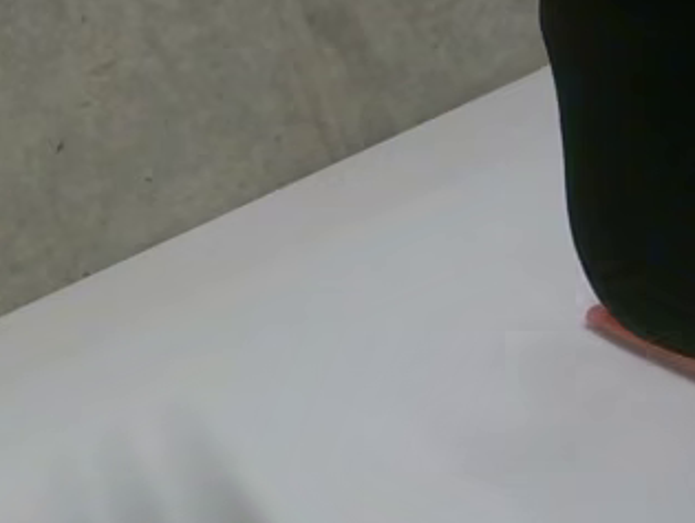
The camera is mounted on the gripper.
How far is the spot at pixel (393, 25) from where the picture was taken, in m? 0.713 m
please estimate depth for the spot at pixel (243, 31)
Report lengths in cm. 66.2 cm
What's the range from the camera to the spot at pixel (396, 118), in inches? 28.8 in
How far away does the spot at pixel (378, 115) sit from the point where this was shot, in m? 0.724 m
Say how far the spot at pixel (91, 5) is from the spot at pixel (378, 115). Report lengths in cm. 25.2 cm
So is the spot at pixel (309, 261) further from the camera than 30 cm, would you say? yes
